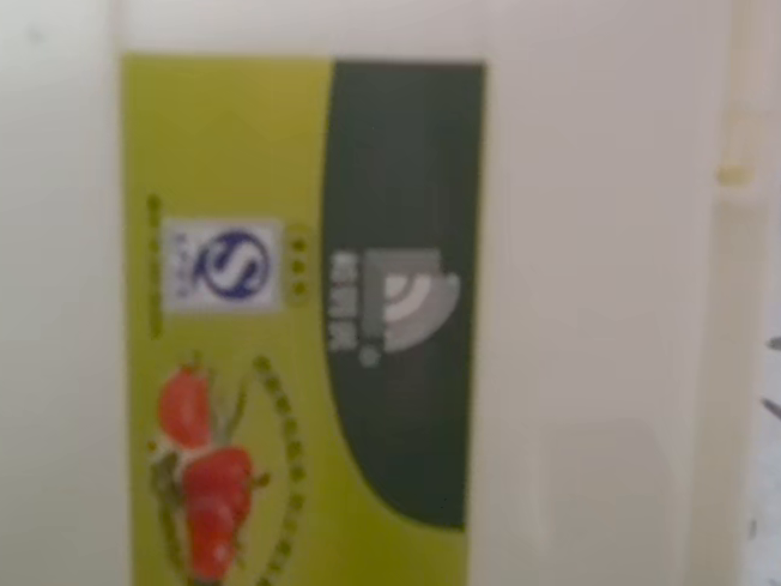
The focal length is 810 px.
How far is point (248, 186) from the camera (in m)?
0.07
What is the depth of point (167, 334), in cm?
6.9
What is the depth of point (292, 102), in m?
0.07
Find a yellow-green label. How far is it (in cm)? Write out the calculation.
Position in the image: (303, 171)
Endpoints: (131, 514), (465, 514)
Size in the image = 465 - 131 = 334 px
Physical size ≈ 3.0 cm
Depth = focal length · physical size / size in the image = 810 · 3.0 / 334 = 7.3 cm
